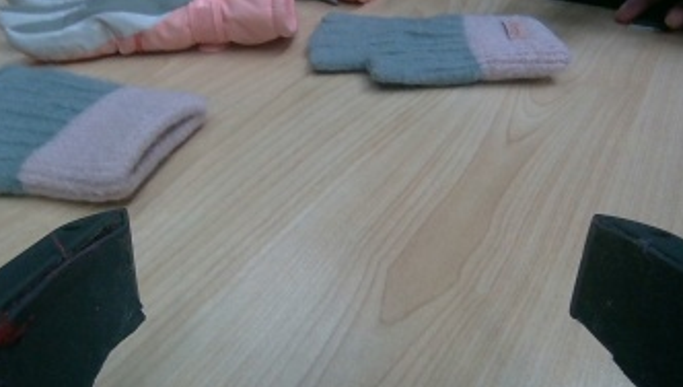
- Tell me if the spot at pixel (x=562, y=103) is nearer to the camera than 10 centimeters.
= Nope.
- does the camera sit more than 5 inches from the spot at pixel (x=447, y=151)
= Yep.
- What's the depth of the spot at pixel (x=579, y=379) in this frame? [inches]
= 5.2
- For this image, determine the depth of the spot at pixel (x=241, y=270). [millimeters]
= 158
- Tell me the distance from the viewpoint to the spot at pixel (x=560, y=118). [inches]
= 9.8
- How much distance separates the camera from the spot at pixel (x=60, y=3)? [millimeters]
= 303
